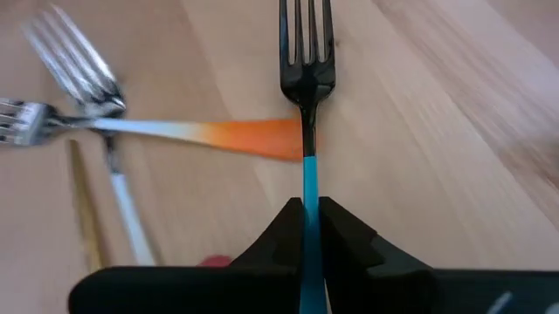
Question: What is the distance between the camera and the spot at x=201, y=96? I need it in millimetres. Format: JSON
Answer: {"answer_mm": 145}

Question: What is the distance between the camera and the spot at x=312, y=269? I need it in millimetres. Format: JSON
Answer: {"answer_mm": 88}

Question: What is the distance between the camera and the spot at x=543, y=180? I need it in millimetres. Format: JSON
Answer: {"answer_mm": 108}

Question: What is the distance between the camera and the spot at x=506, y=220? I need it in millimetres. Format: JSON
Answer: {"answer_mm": 106}

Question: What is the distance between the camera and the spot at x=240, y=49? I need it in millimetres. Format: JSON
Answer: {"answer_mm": 152}

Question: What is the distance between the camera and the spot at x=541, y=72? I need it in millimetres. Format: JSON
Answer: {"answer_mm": 123}

